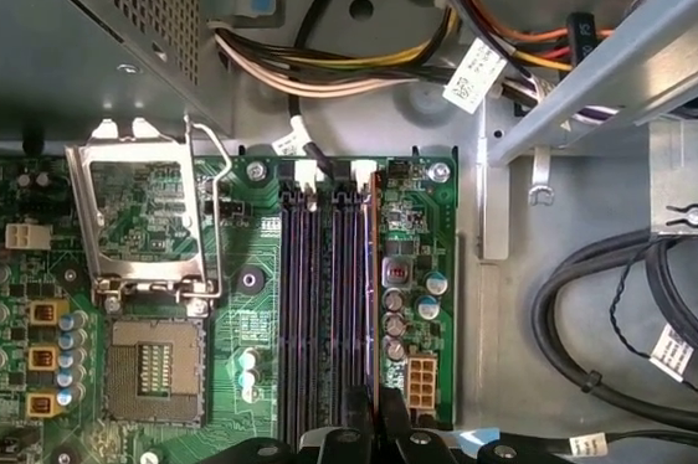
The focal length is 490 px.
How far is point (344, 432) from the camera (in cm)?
12.5
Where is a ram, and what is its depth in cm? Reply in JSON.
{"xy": [375, 403], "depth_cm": 15.1}
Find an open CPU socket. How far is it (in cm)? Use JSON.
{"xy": [158, 369], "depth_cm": 19.6}
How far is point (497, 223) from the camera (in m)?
0.19
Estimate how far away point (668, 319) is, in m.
0.17
